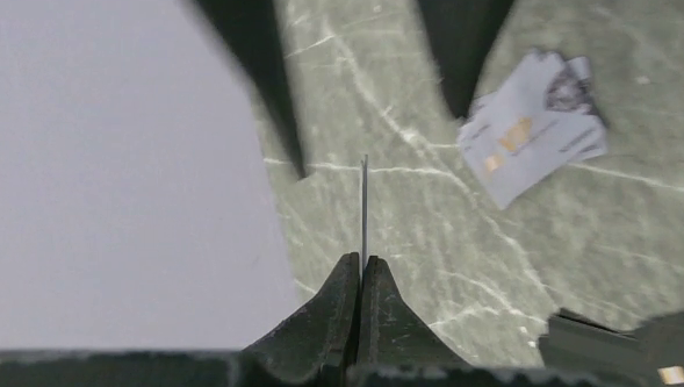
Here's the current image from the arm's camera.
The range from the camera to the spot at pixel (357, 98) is 44.0 centimetres.
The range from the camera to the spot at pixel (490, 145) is 31.6 centimetres.
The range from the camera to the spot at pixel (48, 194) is 49.6 centimetres.
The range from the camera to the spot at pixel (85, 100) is 53.0 centimetres.
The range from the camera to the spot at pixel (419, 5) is 18.2 centimetres.
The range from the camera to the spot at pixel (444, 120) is 35.6 centimetres.
